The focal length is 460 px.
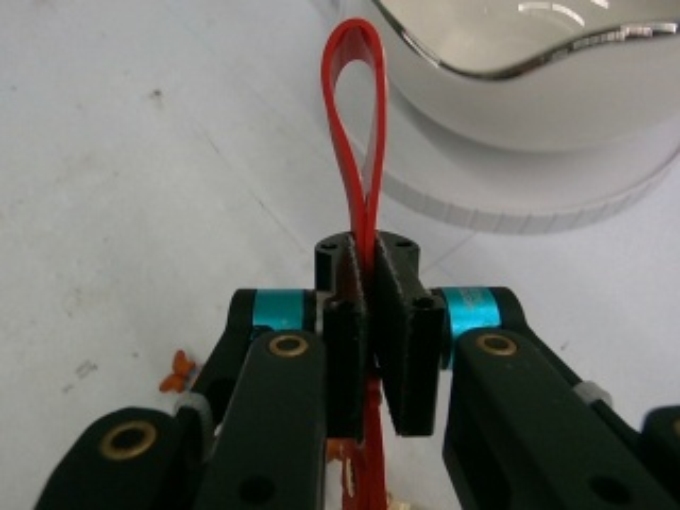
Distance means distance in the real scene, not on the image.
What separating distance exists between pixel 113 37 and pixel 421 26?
0.18 m

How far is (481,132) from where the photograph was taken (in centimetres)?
16.7

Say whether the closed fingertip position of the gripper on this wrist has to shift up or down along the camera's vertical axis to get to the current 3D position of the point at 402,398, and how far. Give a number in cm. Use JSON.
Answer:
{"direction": "down", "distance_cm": 1.9}

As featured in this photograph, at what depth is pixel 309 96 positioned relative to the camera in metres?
0.23

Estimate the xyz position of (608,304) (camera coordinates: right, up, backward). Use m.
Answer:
(0.101, -0.019, -0.179)

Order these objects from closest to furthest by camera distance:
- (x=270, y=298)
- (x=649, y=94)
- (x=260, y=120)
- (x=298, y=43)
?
(x=270, y=298) → (x=649, y=94) → (x=260, y=120) → (x=298, y=43)

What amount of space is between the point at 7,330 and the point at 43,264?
0.03 meters

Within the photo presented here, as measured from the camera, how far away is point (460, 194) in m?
0.19

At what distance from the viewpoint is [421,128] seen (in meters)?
0.20

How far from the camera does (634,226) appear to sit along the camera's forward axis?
192 mm

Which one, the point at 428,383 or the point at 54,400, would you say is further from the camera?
the point at 54,400

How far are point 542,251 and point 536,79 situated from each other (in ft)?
0.26

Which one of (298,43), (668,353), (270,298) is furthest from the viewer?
(298,43)

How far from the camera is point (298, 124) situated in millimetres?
225

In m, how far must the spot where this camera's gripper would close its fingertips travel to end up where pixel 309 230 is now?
0.09

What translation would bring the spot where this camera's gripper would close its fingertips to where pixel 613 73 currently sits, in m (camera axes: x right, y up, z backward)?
(0.071, 0.056, -0.016)

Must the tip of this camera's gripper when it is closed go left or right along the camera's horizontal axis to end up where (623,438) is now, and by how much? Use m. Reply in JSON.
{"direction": "right", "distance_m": 0.034}

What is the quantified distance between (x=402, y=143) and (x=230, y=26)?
0.14m

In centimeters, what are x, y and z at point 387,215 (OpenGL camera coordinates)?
(2.0, 1.7, -20.0)

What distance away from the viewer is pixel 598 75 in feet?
0.42

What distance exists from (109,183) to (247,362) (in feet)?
0.61

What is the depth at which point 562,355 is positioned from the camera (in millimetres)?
172

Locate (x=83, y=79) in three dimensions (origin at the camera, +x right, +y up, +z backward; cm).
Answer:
(-14.3, 9.8, -24.9)

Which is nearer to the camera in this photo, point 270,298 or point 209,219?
point 270,298

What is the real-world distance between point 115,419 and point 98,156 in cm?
20.5

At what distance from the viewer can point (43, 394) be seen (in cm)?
17.6

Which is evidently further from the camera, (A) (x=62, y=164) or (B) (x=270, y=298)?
(A) (x=62, y=164)
